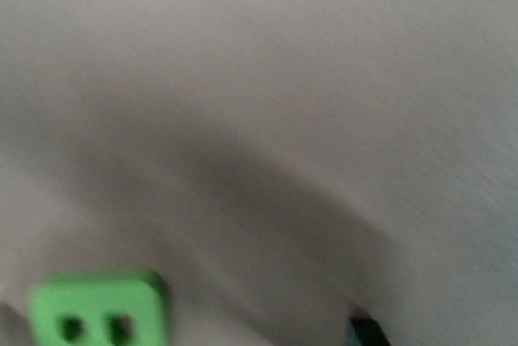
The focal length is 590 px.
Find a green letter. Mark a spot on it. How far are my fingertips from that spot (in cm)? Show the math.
Where the fingertips would meet: pixel (170, 342), depth ≈ 16.4 cm
Green letter: pixel (99, 322), depth ≈ 13.8 cm
Ahead = object depth − fingertip depth = 13.8 − 16.4 = -2.6 cm
Right of the fingertips ≈ -1.5 cm
Down from the fingertips ≈ -1.5 cm
Total distance = √(ahead² + right² + down²) = √((-2.6)² + (-1.5)² + (-1.5)²) = 3.4 cm
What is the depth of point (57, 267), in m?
0.145
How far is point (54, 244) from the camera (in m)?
0.144
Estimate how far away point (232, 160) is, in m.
0.137
